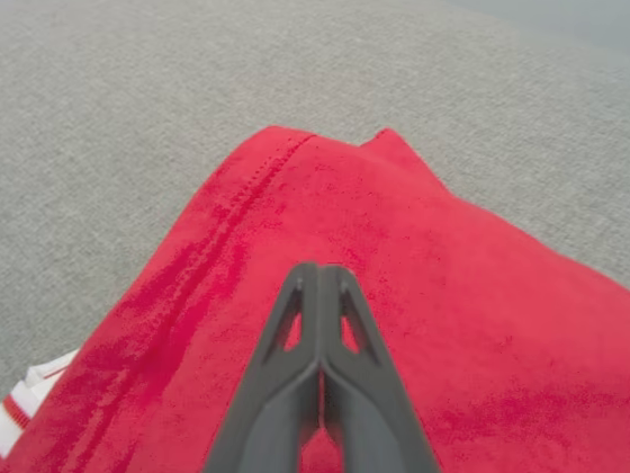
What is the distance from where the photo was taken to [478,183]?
0.775ft

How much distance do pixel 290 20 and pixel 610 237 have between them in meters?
0.248

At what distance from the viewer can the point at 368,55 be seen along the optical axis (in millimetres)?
325

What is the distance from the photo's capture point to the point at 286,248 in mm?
170

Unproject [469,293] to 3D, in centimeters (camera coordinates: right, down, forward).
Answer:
(4.1, 1.5, 14.9)

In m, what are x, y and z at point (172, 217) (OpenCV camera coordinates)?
(-0.059, -0.008, 0.231)

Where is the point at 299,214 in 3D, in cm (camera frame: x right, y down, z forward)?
(-0.5, -0.7, 17.8)

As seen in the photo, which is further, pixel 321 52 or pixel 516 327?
pixel 321 52

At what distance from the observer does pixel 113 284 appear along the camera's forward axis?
209 millimetres

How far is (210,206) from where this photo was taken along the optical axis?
0.579 ft

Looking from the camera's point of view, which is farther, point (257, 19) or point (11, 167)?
point (257, 19)

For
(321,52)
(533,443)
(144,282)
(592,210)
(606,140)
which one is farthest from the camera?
(321,52)

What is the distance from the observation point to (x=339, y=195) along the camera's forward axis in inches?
7.05

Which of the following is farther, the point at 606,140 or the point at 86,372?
the point at 606,140

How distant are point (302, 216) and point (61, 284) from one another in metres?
0.102

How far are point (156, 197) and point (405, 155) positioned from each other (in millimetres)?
107

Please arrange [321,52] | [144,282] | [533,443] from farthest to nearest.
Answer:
1. [321,52]
2. [144,282]
3. [533,443]

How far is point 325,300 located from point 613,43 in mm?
648

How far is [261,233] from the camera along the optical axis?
17.5 cm

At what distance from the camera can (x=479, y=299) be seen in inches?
5.81

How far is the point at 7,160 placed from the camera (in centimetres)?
26.8

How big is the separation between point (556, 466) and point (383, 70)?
0.237 meters

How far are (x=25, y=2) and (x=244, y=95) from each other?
0.259 metres
